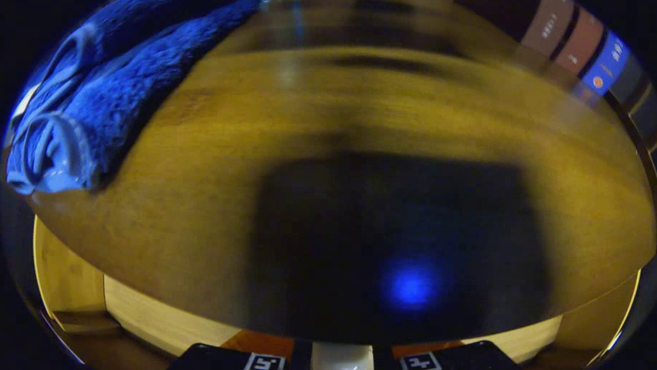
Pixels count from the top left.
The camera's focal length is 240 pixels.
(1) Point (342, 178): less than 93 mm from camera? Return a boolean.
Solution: true
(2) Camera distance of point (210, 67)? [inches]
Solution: 3.1 in
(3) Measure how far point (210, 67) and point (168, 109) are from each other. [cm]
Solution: 2.7 cm
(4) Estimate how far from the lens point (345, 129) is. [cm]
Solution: 5.9 cm
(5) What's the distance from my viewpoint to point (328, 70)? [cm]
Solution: 7.0 cm
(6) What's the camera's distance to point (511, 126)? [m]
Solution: 0.059 m
